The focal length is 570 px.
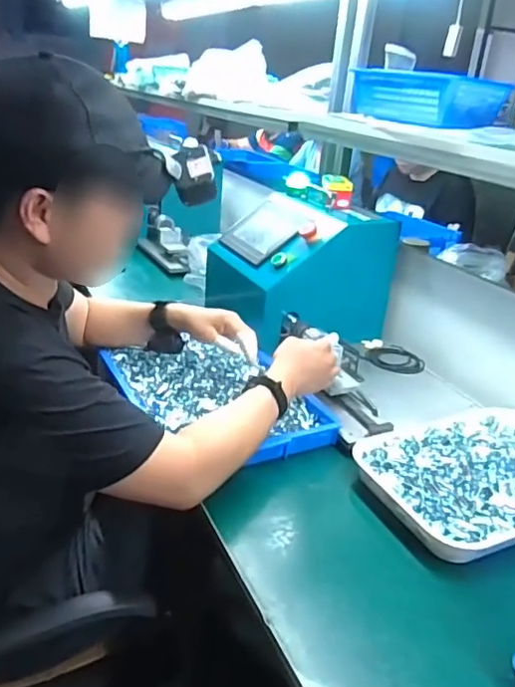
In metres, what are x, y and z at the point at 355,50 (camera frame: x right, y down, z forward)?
(0.223, -0.669, 1.307)

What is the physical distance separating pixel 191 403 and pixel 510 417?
0.553m

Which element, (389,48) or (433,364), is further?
(389,48)

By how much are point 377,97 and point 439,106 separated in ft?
0.595

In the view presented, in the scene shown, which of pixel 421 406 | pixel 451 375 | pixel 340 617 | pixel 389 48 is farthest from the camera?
pixel 389 48

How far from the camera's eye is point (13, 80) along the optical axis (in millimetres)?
608

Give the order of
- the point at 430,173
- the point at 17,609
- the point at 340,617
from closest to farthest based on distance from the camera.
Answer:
1. the point at 340,617
2. the point at 17,609
3. the point at 430,173

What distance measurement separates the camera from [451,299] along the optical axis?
107.9 cm

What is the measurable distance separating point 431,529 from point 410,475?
0.091m

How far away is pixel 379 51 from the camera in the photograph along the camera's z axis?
1260mm

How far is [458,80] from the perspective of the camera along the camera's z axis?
3.495ft

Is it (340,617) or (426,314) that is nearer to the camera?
(340,617)

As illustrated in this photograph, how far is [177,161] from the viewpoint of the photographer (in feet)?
2.324

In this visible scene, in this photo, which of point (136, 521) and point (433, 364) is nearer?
point (136, 521)

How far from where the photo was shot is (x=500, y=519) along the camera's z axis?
727 mm

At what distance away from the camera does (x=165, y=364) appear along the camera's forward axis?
3.401 feet

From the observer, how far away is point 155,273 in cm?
156.3

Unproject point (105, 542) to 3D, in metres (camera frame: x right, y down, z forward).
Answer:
(-0.225, 0.293, 0.835)

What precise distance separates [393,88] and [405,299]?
0.437m

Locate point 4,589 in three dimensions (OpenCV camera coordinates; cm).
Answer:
(-34.2, 33.3, 76.3)

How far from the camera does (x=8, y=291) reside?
69.2cm

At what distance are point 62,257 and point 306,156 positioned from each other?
88.38 inches

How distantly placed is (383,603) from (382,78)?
3.351ft
